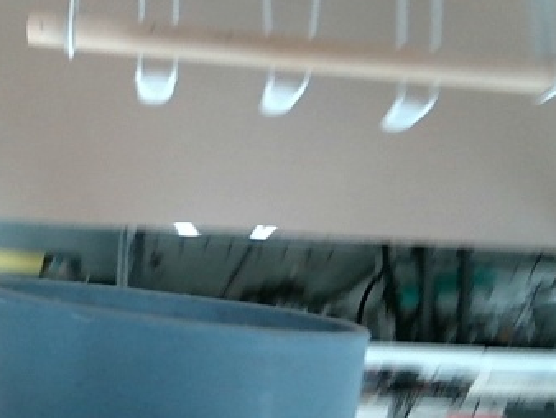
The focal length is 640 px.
Going straight from the surface at (89,344) to the surface at (43,117) covers 60.6 centimetres.
The vector from the surface at (372,25) to the surface at (30,20) has a length of 34.9 centimetres.
Along the camera's viewing axis, the surface at (43,316) is 10.5 centimetres out.
Of the two, the surface at (372,25) and the surface at (89,344), the farther is the surface at (372,25).
Measured from the camera, the surface at (306,402) is 11.4 centimetres away.
The depth of the surface at (30,20) is 25.9 centimetres.
